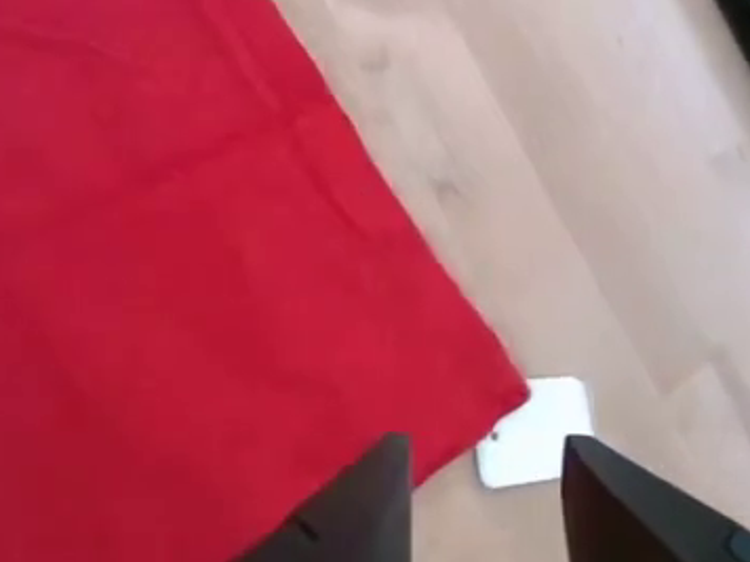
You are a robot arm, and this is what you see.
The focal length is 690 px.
how far forward must the claw go to be level with the small white tag
Measure in meters. -> About 0.119 m.
Sideways, where's the small white tag compared to the fingertips in meters? -> Right by 0.025 m.
